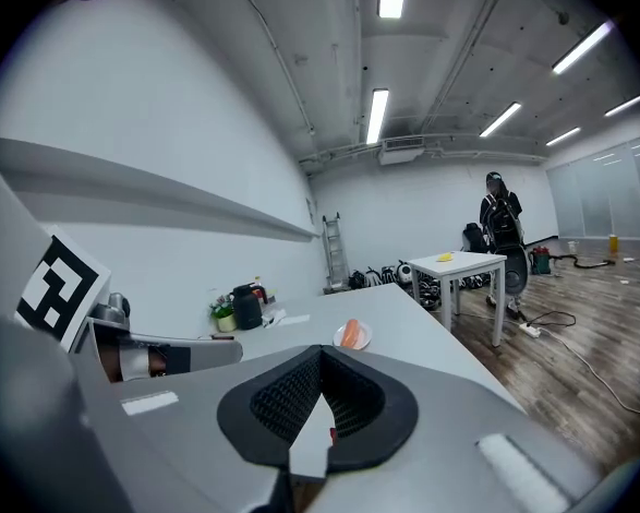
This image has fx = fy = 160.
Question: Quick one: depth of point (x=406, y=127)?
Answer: 3.08 metres

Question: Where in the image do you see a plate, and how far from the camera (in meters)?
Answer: (x=364, y=335), 0.51 metres

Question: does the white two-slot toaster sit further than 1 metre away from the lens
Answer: not in this picture

